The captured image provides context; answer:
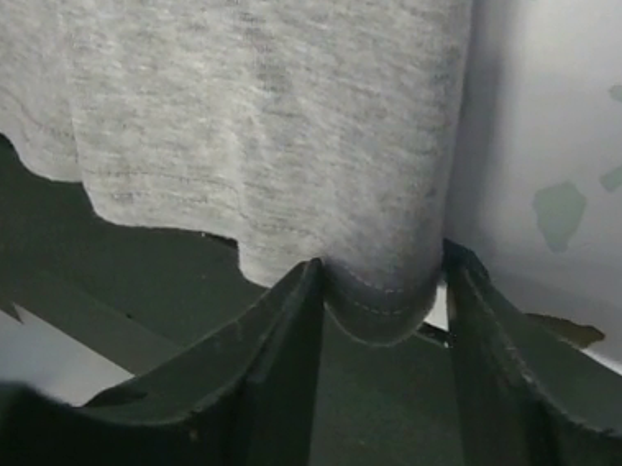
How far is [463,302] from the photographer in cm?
11.8

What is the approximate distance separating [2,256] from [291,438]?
256 mm

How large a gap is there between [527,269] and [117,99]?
107 millimetres

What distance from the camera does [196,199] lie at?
0.569 feet

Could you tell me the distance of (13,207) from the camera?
0.901 ft

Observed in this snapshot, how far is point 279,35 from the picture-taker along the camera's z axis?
0.127 m

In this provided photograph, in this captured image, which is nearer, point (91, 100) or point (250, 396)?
point (250, 396)

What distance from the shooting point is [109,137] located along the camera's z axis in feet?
0.565

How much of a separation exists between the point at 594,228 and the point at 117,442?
0.100 m

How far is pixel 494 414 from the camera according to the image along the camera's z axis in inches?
3.16

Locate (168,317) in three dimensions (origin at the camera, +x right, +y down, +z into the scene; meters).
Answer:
(-0.052, 0.031, 0.248)

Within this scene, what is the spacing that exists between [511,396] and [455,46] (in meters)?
0.060

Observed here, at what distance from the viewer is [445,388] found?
0.570ft

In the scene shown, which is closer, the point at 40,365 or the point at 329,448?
the point at 329,448

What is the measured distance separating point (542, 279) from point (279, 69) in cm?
7.1

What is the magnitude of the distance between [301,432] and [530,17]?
0.079 m

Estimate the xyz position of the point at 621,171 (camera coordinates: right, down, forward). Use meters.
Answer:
(0.055, -0.011, 0.108)

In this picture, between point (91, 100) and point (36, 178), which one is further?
point (36, 178)

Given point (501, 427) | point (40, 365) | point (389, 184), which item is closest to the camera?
point (501, 427)

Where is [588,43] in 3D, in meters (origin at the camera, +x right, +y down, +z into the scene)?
(0.045, -0.031, 0.099)

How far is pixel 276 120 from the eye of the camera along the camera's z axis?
0.458ft

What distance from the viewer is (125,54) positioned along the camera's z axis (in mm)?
157

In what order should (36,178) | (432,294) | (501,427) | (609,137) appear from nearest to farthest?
1. (501,427)
2. (609,137)
3. (432,294)
4. (36,178)
